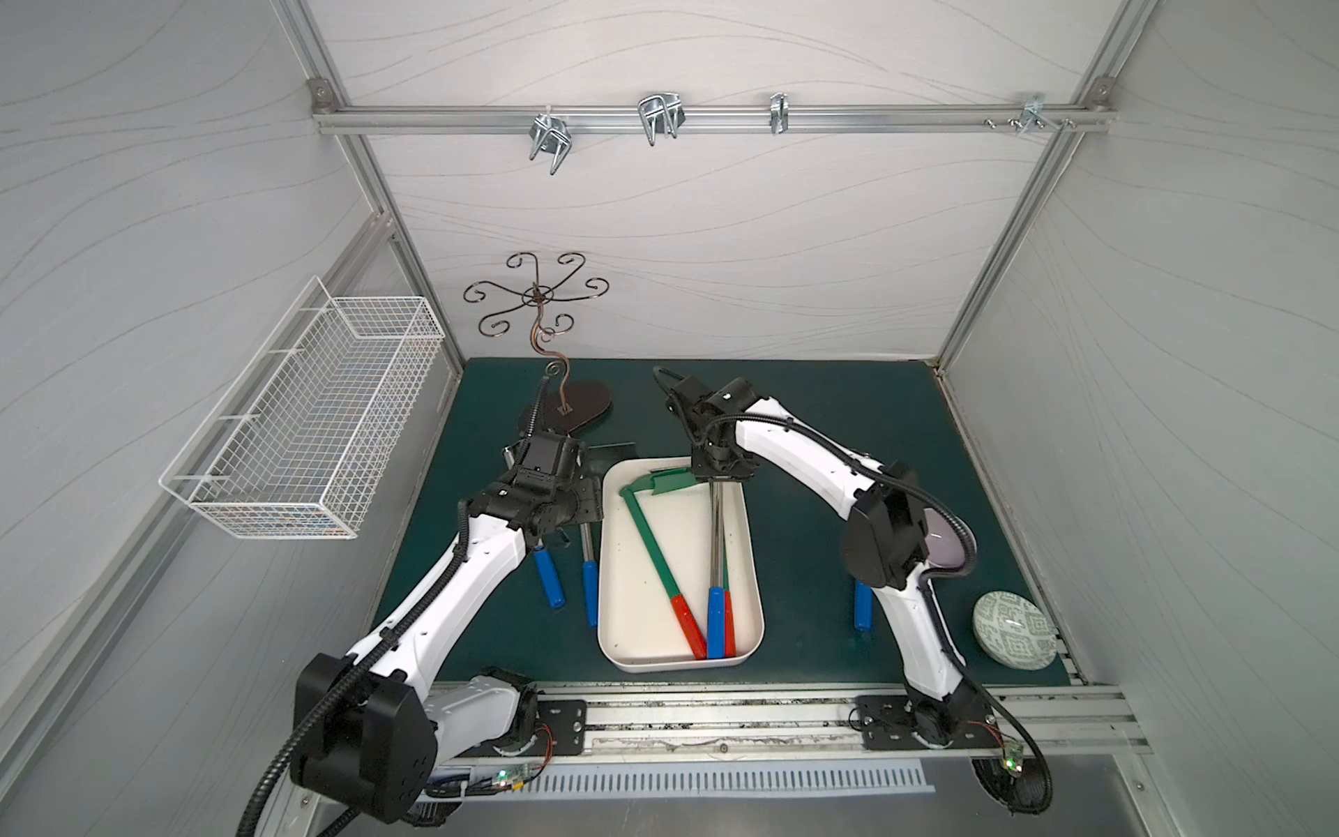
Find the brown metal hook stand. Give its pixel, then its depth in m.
(555, 411), 1.119 m
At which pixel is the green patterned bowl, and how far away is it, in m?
(1013, 628), 0.836 m
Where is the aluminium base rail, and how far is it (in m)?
(1102, 720), 0.777 m
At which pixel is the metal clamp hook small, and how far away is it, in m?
(778, 116), 0.796 m
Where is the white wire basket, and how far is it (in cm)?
(303, 439), 70.2 cm
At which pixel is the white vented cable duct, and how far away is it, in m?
(542, 779), 0.713 m
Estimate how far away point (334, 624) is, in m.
0.820
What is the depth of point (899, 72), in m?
0.800
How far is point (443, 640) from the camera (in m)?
0.454
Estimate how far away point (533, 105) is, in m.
0.805
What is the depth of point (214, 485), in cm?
57.8
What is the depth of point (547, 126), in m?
0.789
